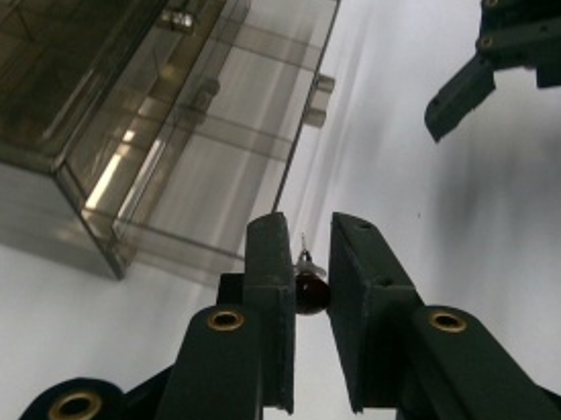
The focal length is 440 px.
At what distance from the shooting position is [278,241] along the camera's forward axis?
0.096m

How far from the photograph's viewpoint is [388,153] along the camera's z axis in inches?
11.60

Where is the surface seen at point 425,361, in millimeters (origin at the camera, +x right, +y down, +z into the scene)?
(21, 22, 65)

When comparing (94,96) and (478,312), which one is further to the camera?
(478,312)

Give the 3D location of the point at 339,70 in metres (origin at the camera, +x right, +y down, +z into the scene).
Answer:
(0.043, -0.101, 0.325)

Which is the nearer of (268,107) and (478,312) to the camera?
(478,312)

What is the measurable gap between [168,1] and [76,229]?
107 millimetres

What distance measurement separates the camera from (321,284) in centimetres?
10.0

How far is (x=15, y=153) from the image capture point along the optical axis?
0.472 ft

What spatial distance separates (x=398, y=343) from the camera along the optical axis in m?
0.077

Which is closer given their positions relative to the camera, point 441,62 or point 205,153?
point 205,153

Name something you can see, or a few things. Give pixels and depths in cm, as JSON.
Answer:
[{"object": "small dark red bead", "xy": [307, 292], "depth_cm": 9.8}]

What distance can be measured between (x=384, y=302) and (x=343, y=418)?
166 mm

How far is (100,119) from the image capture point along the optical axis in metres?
0.165

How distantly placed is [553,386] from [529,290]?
53mm

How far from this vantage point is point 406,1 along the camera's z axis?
0.365m

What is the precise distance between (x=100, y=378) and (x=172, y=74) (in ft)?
0.503

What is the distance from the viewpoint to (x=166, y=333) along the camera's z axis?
22.5 cm
